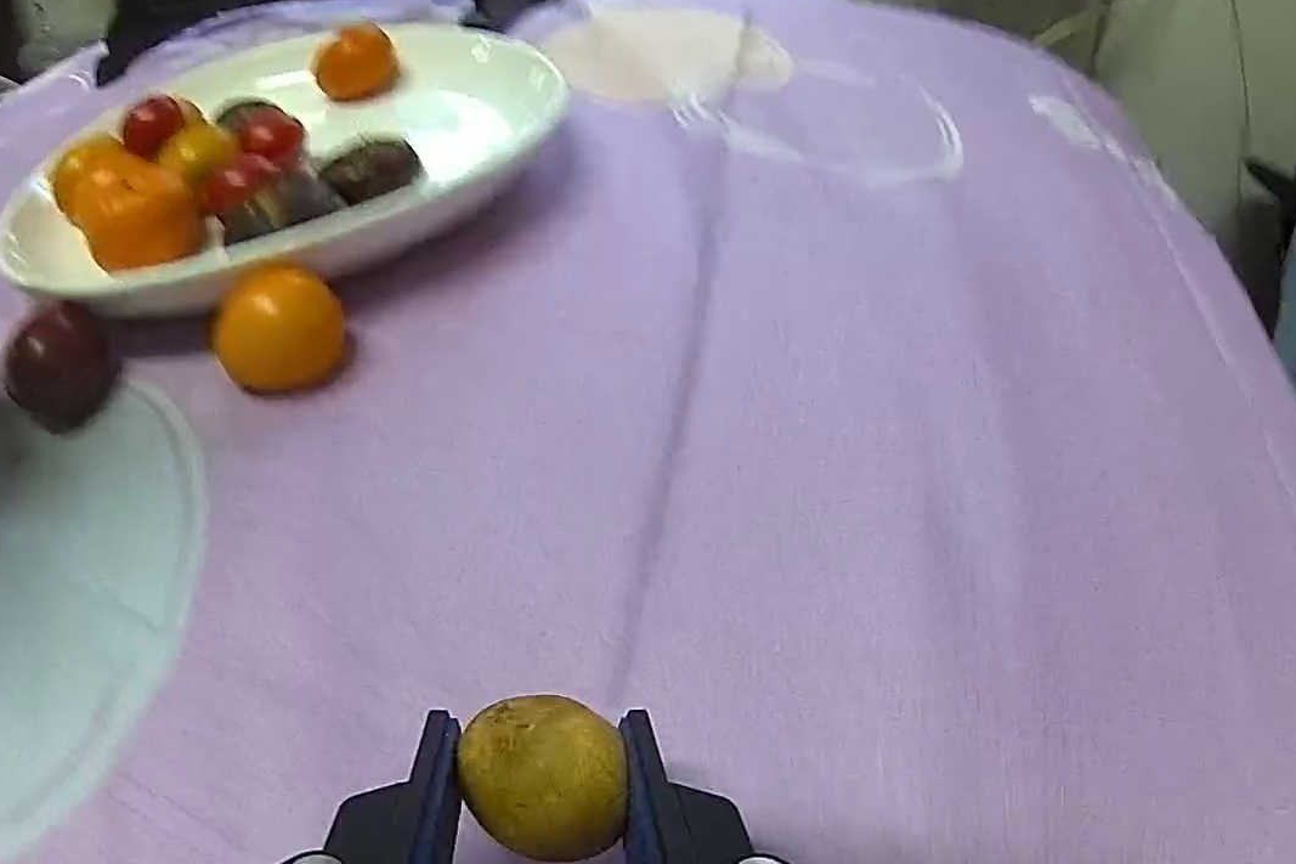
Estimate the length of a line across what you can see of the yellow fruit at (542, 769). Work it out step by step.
Actual size ≈ 2.5 cm
Edges: (542, 694), (542, 862)
Apparent size = 862 - 694 = 168 px
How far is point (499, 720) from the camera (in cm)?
10.8
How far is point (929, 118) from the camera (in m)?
0.303
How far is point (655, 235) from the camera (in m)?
0.251
